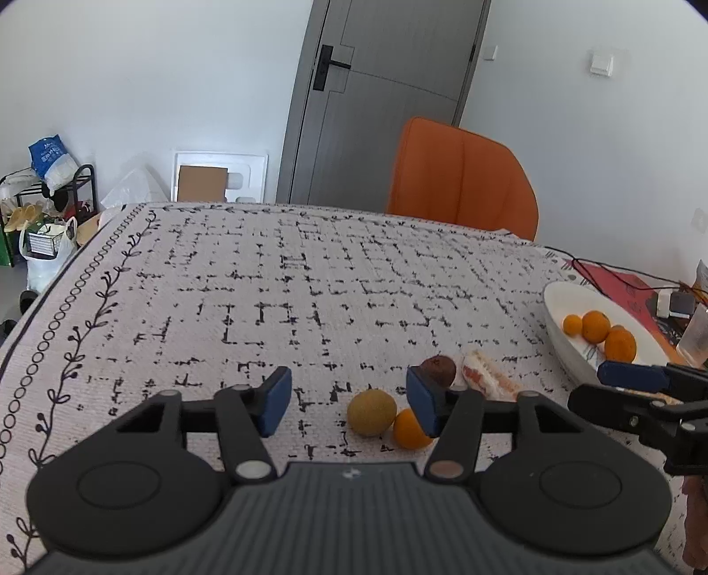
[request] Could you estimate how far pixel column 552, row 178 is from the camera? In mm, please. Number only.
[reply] 1009
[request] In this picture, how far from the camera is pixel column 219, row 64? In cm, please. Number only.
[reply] 113.2
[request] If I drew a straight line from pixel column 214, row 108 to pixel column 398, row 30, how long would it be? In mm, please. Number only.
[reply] 957
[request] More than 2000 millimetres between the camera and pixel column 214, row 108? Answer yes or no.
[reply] No
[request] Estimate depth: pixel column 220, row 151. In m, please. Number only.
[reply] 1.381
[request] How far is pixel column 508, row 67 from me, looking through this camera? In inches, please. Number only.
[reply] 44.7
